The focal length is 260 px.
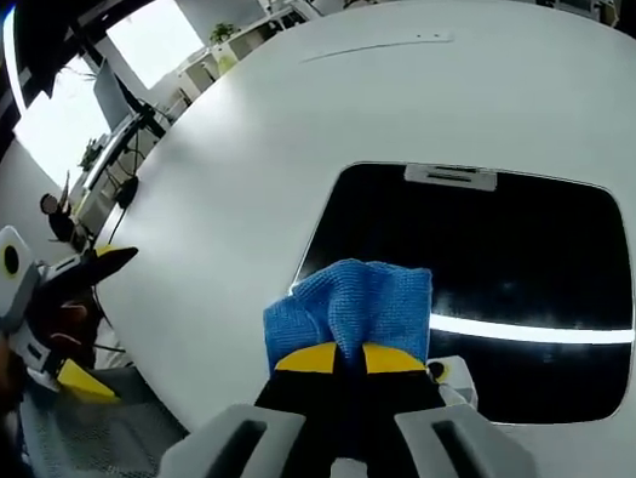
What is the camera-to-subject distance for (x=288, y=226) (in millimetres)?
208

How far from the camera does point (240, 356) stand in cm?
16.6

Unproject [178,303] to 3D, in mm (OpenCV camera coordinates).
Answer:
(-139, 65, 220)

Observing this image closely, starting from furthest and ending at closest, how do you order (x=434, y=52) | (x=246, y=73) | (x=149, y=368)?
(x=246, y=73) > (x=434, y=52) > (x=149, y=368)

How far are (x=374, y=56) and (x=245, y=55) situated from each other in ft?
12.840

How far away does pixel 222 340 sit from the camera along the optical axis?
0.178 meters

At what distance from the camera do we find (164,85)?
3.588 meters

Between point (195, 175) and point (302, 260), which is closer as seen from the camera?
point (302, 260)

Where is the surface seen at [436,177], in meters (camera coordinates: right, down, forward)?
(0.086, -0.044, 0.167)

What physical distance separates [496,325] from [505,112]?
0.202 meters

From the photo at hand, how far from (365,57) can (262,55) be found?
0.528m

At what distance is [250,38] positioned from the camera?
3007 millimetres

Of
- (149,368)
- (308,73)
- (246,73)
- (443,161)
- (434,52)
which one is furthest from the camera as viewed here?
(246,73)

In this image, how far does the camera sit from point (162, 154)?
0.510 meters

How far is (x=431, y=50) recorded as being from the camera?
0.940 ft

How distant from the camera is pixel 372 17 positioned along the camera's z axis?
52.1 cm

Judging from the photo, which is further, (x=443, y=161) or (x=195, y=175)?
(x=195, y=175)

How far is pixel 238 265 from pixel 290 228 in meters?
0.055

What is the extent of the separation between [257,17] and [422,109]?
5.412 meters

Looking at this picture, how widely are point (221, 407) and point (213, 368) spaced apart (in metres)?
0.032

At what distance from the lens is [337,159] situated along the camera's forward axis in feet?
0.741

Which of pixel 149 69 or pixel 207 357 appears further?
pixel 149 69

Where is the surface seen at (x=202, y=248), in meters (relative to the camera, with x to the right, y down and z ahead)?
(-0.119, 0.010, 0.244)
